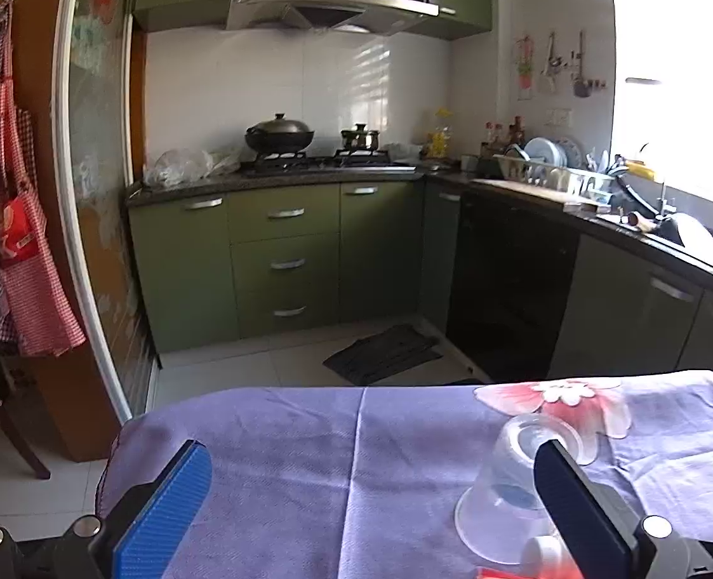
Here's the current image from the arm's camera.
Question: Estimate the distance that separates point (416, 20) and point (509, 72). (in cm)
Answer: I'd say 54.9 centimeters.

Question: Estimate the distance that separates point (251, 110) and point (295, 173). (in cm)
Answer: I'd say 58.8 centimeters.

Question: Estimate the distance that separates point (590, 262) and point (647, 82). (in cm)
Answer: I'd say 96.3 centimeters.

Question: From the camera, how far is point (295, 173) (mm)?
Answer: The depth is 1538 millimeters.

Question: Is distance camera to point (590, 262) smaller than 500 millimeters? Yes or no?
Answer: No.

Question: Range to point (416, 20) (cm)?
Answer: Close to 158.8 centimeters.

